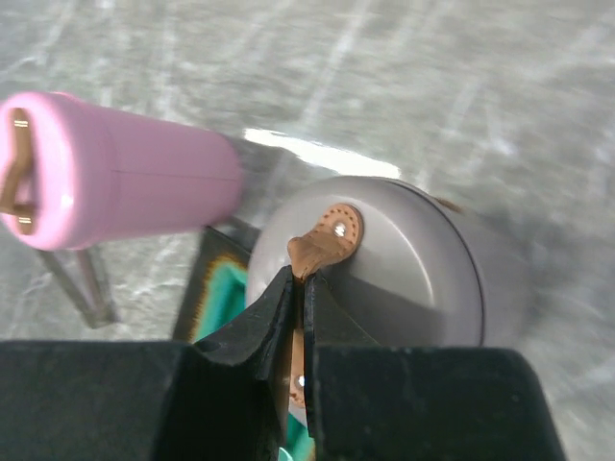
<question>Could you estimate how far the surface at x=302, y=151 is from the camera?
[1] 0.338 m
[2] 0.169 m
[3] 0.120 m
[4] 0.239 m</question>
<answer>1</answer>
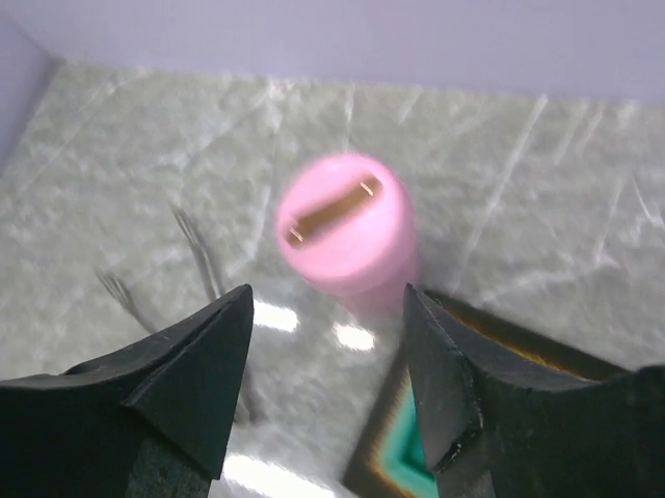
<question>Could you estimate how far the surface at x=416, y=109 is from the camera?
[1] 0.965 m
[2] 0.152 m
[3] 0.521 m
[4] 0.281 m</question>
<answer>3</answer>
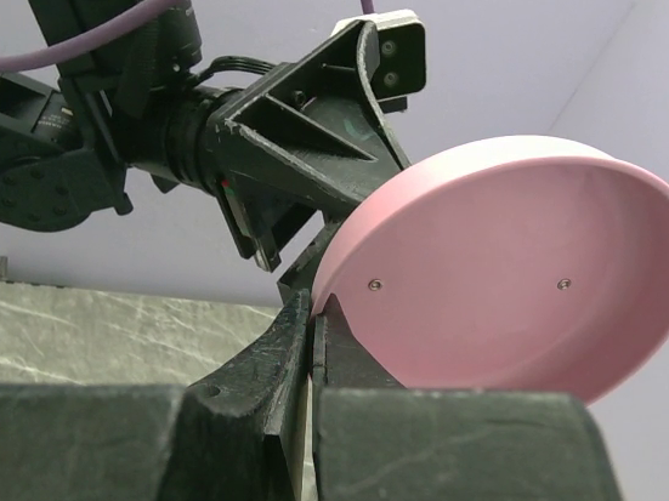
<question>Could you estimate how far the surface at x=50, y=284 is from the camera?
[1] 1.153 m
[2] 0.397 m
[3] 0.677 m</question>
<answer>3</answer>
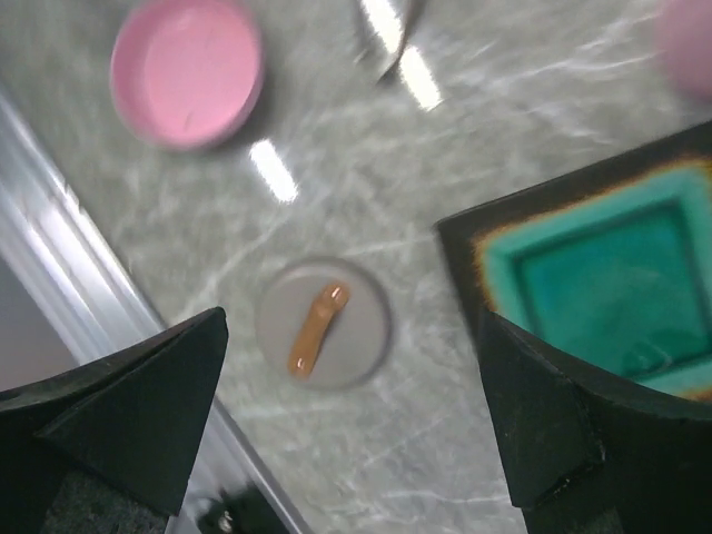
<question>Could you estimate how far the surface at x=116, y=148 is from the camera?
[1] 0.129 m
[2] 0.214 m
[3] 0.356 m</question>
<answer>3</answer>
